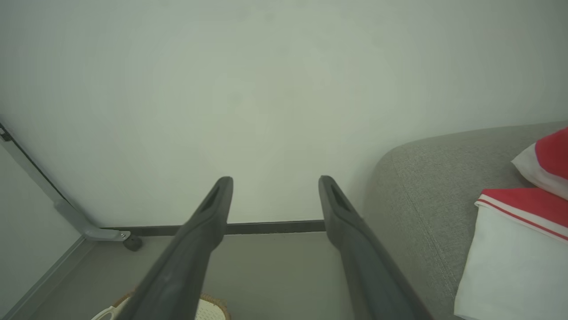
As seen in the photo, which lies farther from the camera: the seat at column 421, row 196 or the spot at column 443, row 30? That's the spot at column 443, row 30.
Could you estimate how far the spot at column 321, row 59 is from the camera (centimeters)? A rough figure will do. 41 centimeters from the camera.
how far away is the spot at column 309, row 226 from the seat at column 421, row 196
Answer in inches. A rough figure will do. My estimate is 17 inches.
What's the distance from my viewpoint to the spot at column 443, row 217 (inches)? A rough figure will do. About 10 inches from the camera.
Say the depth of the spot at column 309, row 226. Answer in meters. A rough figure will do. Approximately 0.69 meters.
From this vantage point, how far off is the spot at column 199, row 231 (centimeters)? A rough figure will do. The depth is 8 centimeters.
